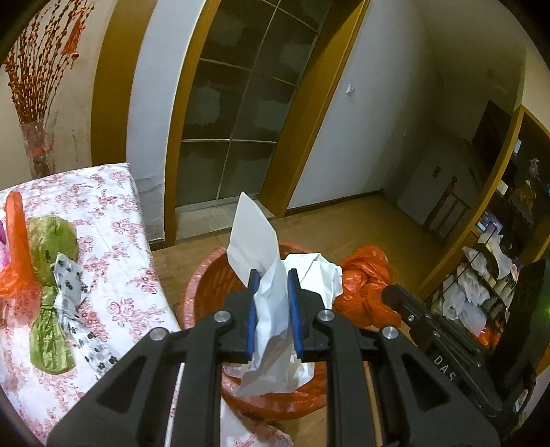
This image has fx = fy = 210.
Q1. Which one is less deep in the scene, the spot at pixel (130,191) or the spot at pixel (184,320)? Reply in plain English.
A1. It's the spot at pixel (184,320).

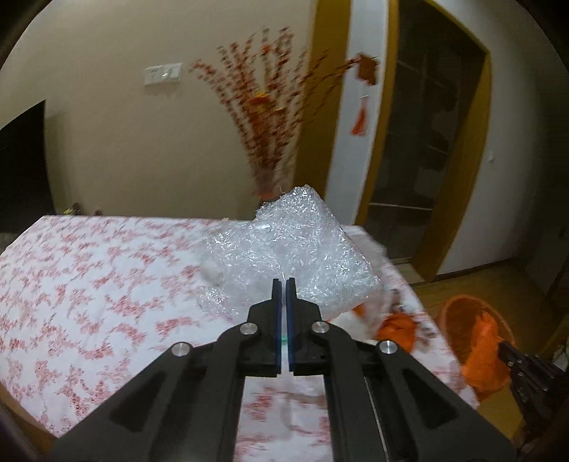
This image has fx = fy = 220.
Q2. Which one is less deep in the scene, the spot at pixel (190,154) or the spot at pixel (276,307)? Reply in plain English.
A2. It's the spot at pixel (276,307).

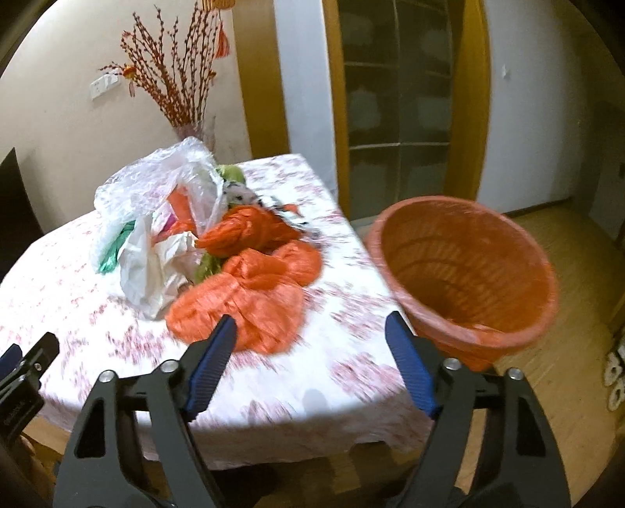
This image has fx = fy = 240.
Q3. Which one is less deep in the scene, the spot at pixel (392,291) or the spot at pixel (344,94)? Reply in plain English.
A3. It's the spot at pixel (392,291).

